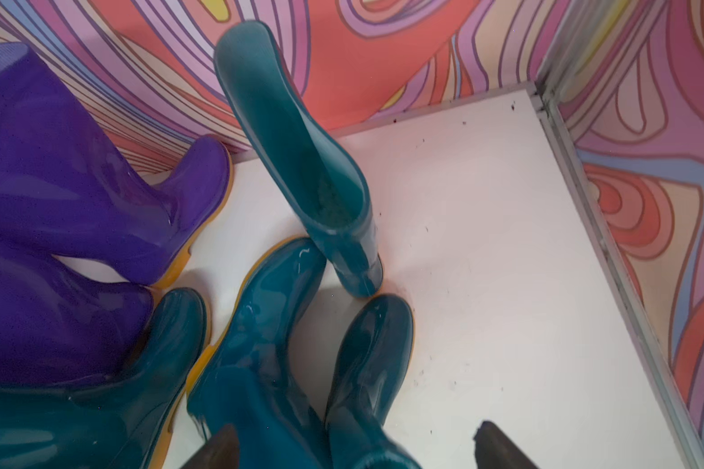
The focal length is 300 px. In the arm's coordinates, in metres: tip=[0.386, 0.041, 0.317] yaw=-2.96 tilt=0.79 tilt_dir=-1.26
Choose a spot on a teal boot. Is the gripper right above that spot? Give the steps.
Teal boot: pixel (47, 452)
Where the gripper would land: (388, 395)
Error right in the image ≈ -0.294 m
Error up in the image ≈ -0.045 m
Image right, in the arm's axes = (cos(yaw), sin(yaw)) = (cos(-2.96), sin(-2.96)) = (-0.984, -0.181)
Image up, in the arm's axes = (-sin(yaw), cos(yaw)) = (0.181, -0.984)
Move = error right × image right + error up × image up = -0.294 × (-0.984, -0.181) + (-0.045) × (0.181, -0.984) = (0.281, 0.097) m
Goal = tip + move = (0.386, 0.041) + (0.281, 0.097) = (0.667, 0.138) m
Distance to move = √(0.281² + 0.097²) = 0.297 m
Lined up (within 0.02 m)? 0.297 ≥ 0.02, so no
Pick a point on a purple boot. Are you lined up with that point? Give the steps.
Purple boot: pixel (41, 182)
Where the gripper would land: (388, 395)
Error right in the image ≈ -0.303 m
Error up in the image ≈ 0.168 m
Image right, in the arm's axes = (cos(yaw), sin(yaw)) = (cos(-2.96), sin(-2.96)) = (-0.984, -0.181)
Image up, in the arm's axes = (-sin(yaw), cos(yaw)) = (0.181, -0.984)
Move = error right × image right + error up × image up = -0.303 × (-0.984, -0.181) + 0.168 × (0.181, -0.984) = (0.329, -0.110) m
Goal = tip + move = (0.386, 0.041) + (0.329, -0.110) = (0.715, -0.069) m
Distance to move = √(0.329² + (-0.110)²) = 0.347 m
Lined up (within 0.02 m)? 0.347 ≥ 0.02, so no
